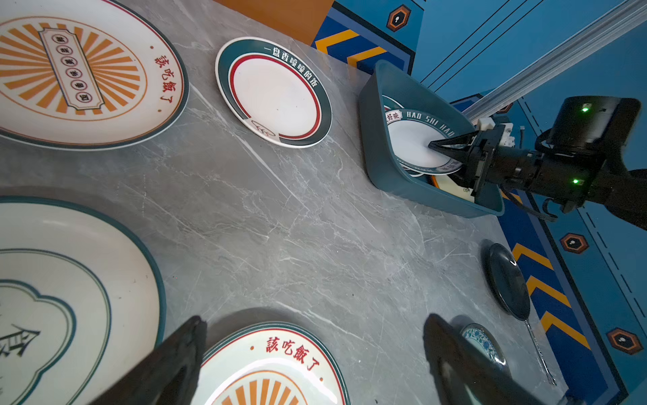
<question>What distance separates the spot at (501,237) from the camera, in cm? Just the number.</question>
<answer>60.0</answer>
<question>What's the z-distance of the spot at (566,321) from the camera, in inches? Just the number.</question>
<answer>21.7</answer>
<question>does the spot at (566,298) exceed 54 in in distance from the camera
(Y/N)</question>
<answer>N</answer>
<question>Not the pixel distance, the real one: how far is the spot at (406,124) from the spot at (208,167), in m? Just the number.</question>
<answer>0.388</answer>
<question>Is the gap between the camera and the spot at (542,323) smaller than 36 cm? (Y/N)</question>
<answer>N</answer>
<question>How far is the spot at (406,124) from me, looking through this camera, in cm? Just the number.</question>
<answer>46.6</answer>
